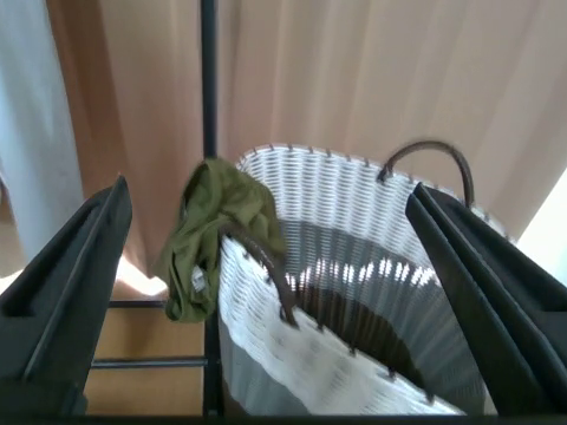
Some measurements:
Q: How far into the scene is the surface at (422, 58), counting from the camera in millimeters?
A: ~773 mm
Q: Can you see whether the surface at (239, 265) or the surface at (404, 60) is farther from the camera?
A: The surface at (404, 60)
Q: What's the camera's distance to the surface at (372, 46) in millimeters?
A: ~737 mm
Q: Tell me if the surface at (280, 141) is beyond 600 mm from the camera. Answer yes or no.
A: Yes
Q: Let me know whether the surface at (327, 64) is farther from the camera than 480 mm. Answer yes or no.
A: Yes
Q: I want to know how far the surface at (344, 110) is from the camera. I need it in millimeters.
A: ~806 mm
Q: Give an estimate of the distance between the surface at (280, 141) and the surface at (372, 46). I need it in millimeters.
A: ~248 mm
